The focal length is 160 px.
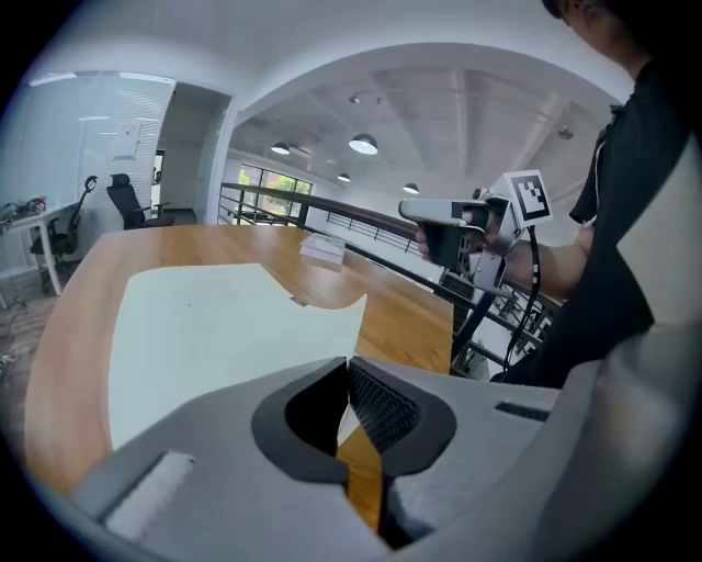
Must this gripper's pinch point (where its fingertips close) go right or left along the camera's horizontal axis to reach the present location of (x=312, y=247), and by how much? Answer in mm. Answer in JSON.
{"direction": "left", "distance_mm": 142}

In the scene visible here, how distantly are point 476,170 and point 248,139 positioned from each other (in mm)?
7044

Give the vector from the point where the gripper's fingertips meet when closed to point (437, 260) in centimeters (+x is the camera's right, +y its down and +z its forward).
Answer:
(12.1, -7.5, 11.2)

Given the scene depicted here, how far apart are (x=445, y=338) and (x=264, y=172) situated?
6.640m

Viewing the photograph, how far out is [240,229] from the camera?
669mm

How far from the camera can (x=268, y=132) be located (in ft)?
12.984

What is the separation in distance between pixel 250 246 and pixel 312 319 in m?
0.411

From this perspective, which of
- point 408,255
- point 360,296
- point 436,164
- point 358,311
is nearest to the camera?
point 358,311

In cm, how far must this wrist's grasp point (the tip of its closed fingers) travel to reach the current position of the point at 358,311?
26.0

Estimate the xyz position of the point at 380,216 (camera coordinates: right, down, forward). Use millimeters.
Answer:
(169, -310, 835)

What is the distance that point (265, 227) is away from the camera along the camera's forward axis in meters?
0.812

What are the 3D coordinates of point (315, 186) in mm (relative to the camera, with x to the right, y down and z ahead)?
(-1334, -3672, 6241)

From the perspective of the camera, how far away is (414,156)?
14.790 feet

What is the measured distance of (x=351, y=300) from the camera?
16.48 inches

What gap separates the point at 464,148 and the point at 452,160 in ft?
2.677

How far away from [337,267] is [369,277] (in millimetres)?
120

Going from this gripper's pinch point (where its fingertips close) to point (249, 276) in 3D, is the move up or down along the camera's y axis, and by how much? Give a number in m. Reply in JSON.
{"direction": "up", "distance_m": 0.052}

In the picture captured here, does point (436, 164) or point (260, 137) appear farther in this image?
point (436, 164)

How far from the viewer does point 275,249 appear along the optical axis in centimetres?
57.5

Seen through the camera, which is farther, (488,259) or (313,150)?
(313,150)

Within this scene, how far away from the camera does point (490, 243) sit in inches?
6.15

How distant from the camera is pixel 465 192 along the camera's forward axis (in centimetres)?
462.2

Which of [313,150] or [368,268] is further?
[313,150]

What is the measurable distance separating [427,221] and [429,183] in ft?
21.943

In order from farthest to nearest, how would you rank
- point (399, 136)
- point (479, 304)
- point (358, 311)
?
point (399, 136) → point (479, 304) → point (358, 311)

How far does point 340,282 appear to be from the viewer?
489 millimetres

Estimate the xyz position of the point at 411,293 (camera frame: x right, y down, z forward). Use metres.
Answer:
(0.230, 0.065, 0.570)
